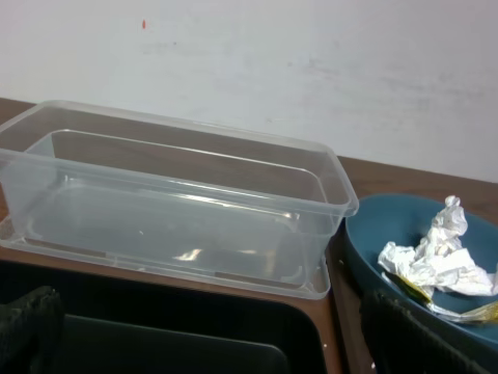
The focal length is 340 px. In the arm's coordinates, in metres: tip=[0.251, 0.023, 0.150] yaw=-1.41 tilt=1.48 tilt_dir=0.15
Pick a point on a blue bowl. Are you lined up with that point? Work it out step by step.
Blue bowl: pixel (392, 217)
Going straight down, the gripper lands: below the picture
Offset right in the picture ≈ 0.244 m
Offset up in the picture ≈ 0.269 m
Picture right, in the arm's axes = (cos(yaw), sin(yaw)) = (cos(-1.41), sin(-1.41)) = (0.160, -0.987)
Picture up, in the arm's axes = (-sin(yaw), cos(yaw)) = (0.987, 0.160)
Move = offset right × picture right + offset up × picture up = 0.244 × (0.160, -0.987) + 0.269 × (0.987, 0.160) = (0.305, -0.198) m
Target = tip + move = (0.251, 0.023) + (0.305, -0.198) = (0.556, -0.175) m
Distance to move = √(0.305² + (-0.198)²) = 0.364 m
Lined up (within 0.02 m)? 0.364 ≥ 0.02, so no
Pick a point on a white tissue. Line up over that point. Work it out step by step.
White tissue: pixel (436, 265)
Going straight down, the gripper lands: below the picture
Offset right in the picture ≈ 0.243 m
Offset up in the picture ≈ 0.177 m
Picture right, in the arm's axes = (cos(yaw), sin(yaw)) = (cos(-1.41), sin(-1.41)) = (0.160, -0.987)
Picture up, in the arm's axes = (-sin(yaw), cos(yaw)) = (0.987, 0.160)
Move = offset right × picture right + offset up × picture up = 0.243 × (0.160, -0.987) + 0.177 × (0.987, 0.160) = (0.214, -0.212) m
Target = tip + move = (0.251, 0.023) + (0.214, -0.212) = (0.465, -0.189) m
Distance to move = √(0.214² + (-0.212)²) = 0.301 m
Lined up before moving (within 0.02 m)? 0.301 ≥ 0.02, so no
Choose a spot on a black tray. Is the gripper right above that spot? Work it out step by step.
Black tray: pixel (143, 327)
Going straight down, the gripper lands: below the picture
Offset right in the picture ≈ -0.030 m
Offset up in the picture ≈ 0.106 m
Picture right, in the arm's axes = (cos(yaw), sin(yaw)) = (cos(-1.41), sin(-1.41)) = (0.160, -0.987)
Picture up, in the arm's axes = (-sin(yaw), cos(yaw)) = (0.987, 0.160)
Move = offset right × picture right + offset up × picture up = -0.030 × (0.160, -0.987) + 0.106 × (0.987, 0.160) = (0.100, 0.047) m
Target = tip + move = (0.251, 0.023) + (0.100, 0.047) = (0.351, 0.070) m
Distance to move = √(0.100² + 0.047²) = 0.110 m
Lined up (within 0.02 m)? 0.110 ≥ 0.02, so no
